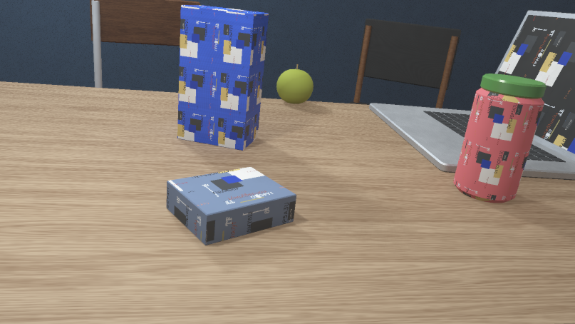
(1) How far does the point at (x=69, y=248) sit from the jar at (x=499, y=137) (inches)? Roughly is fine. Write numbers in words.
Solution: Seventeen inches.
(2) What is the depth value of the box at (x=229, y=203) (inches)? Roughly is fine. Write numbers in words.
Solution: Fifteen inches.
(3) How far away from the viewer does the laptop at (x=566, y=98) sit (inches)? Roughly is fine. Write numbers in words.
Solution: Twenty-nine inches.
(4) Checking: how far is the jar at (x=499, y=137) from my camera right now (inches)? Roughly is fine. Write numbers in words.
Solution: Twenty inches.
